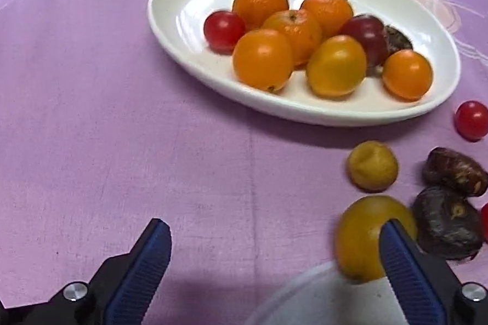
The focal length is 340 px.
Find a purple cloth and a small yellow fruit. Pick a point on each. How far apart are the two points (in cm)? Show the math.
Purple cloth: pixel (21, 140), depth: about 16.8 cm
Small yellow fruit: pixel (372, 164), depth: about 17.3 cm
Gap across the image: about 21.0 cm
Depth gap = 17.3 - 16.8 = 0.5 cm
Distance = sqrt(gap across the image^2 + depth gap^2) = sqrt(21.0^2 + 0.5^2) = 21.0 cm
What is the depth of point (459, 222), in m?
0.158
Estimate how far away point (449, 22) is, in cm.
33.3
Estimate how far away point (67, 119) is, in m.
0.184
